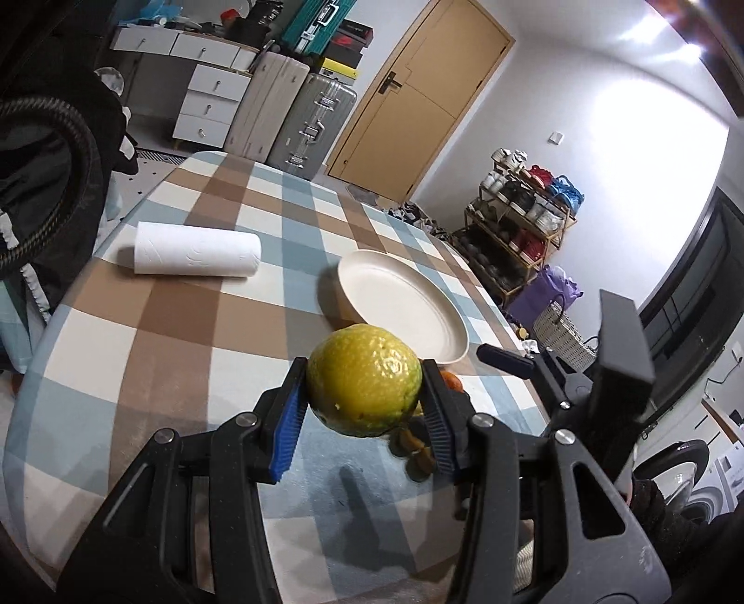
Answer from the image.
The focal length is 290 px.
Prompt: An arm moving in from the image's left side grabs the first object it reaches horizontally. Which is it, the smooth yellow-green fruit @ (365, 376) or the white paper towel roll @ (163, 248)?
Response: the white paper towel roll

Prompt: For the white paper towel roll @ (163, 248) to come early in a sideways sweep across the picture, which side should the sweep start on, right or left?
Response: left

